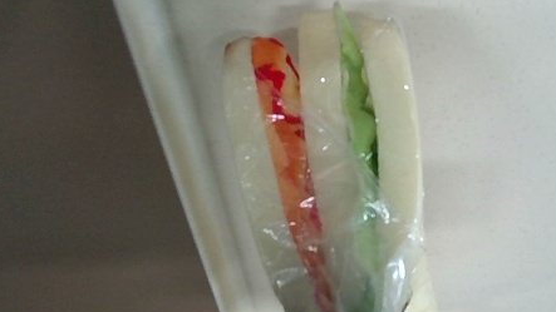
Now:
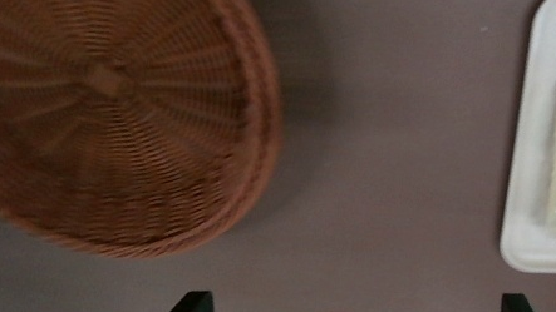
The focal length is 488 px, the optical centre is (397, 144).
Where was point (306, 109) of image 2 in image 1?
out of view
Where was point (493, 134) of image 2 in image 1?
[145, 179]
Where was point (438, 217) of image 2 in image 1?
out of view
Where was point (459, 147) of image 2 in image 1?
[83, 213]
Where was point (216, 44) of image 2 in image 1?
out of view
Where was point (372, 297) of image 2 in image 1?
out of view
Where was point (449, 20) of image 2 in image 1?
out of view
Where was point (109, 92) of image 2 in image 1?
out of view
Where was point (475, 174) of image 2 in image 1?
[145, 259]
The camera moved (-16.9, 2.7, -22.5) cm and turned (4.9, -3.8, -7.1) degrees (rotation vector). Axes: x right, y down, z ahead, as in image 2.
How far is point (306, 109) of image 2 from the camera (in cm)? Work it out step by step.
Match in image 1: out of view, so can't triangulate
Depth by eye ≈ 41.0 cm
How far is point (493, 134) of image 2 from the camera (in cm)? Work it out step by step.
Match in image 1: (145, 179)
Lens distortion: small
Corrected for the turn = (145, 179) rotated by (-4.9, 3.8, 7.1) degrees = (178, 191)
Shift in x = 178 - 493 = -315 px
Pixels from centre = 178 - 397 = -219 px
Depth = (focal length × move right - pixels from centre × move ahead) / shift = (488 × (-16.9) - (-219) × (-22.5)) / (-315) = (-8247.2 - 4927.5) / (-315) = -13174.7 / (-315) = 41.8 cm
